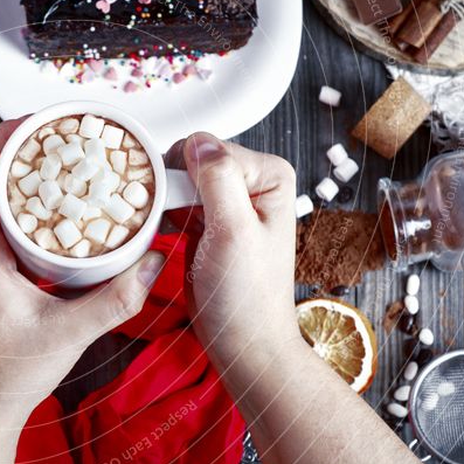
<question>narrower than 17cm, the white ceramic mug at pixel x=106, y=262?</question>
<answer>yes</answer>
